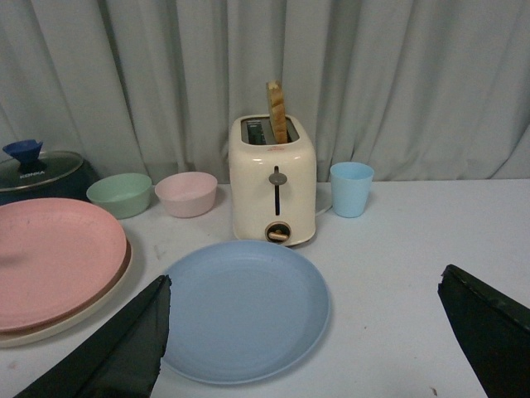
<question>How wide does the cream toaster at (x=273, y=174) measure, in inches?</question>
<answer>5.0 in</answer>
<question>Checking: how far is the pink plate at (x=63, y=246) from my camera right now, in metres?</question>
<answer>0.535 m</answer>
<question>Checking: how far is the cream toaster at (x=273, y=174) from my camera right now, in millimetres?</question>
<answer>445 mm</answer>
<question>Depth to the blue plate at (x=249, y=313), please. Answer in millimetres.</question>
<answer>411 mm</answer>
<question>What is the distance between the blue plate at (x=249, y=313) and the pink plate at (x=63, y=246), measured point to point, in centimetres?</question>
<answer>34.1 cm</answer>
